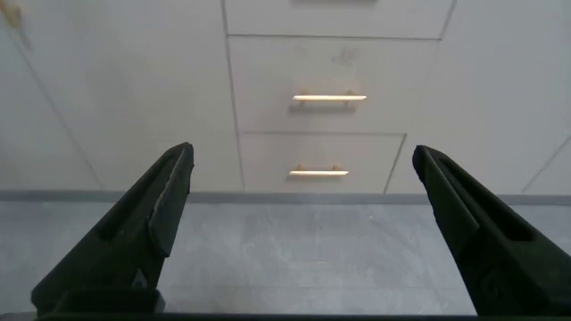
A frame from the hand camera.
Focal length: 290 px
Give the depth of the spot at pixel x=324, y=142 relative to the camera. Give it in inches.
30.1
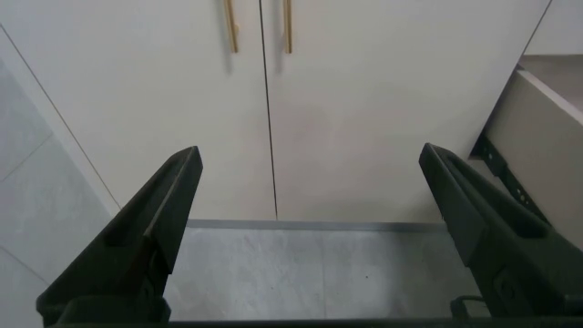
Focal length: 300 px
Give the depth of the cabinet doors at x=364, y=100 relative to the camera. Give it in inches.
20.3
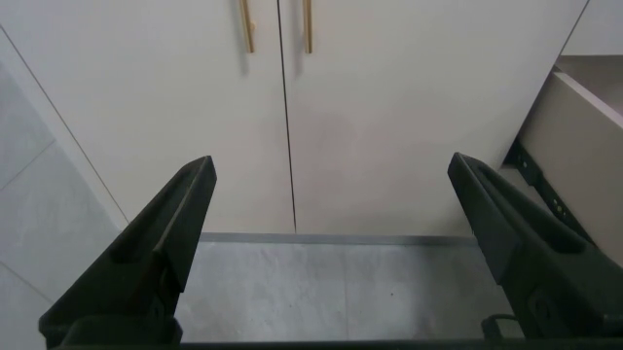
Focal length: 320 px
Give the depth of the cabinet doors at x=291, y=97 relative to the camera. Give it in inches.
20.0
